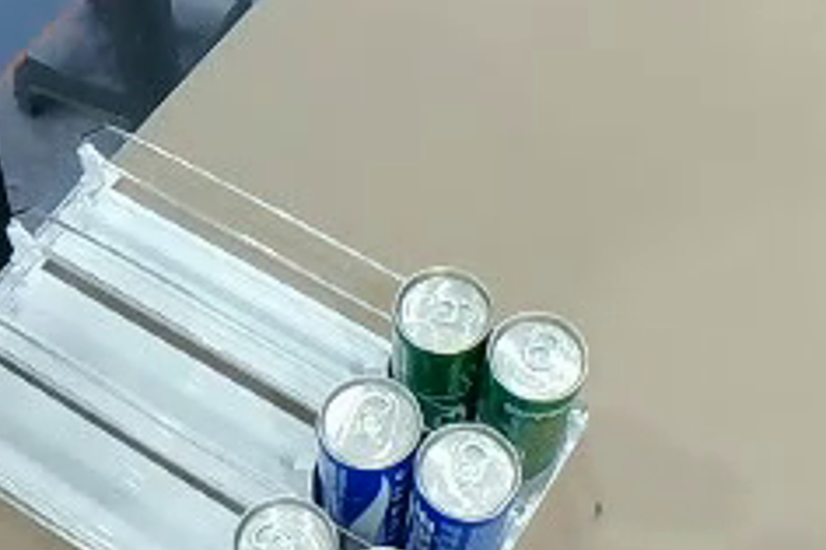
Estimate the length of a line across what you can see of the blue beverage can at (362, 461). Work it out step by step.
Physical span ≈ 4.4 cm
Edges: (321, 459), (412, 464)
Span in pixels = √((412 - 321)² + (464 - 459)²) = 91 px
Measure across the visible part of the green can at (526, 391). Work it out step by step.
Physical span ≈ 4.4 cm
Edges: (488, 378), (571, 406)
Span in pixels = √((571 - 488)² + (406 - 378)²) = 88 px
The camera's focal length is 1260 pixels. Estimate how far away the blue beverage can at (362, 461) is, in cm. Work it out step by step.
Depth = focal length · physical span / span in pixels = 1260 · 4.4 / 91 = 60.9 cm
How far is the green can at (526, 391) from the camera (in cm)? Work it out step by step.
Depth = focal length · physical span / span in pixels = 1260 · 4.4 / 88 = 63.0 cm
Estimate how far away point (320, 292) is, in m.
0.808
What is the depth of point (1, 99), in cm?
204.9
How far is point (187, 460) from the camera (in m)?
0.757
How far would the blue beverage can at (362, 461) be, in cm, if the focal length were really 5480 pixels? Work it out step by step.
Depth = focal length · physical span / span in pixels = 5480 · 4.4 / 91 = 265.0 cm
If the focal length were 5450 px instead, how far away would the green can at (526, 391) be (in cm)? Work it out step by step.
Depth = focal length · physical span / span in pixels = 5450 · 4.4 / 88 = 272.5 cm
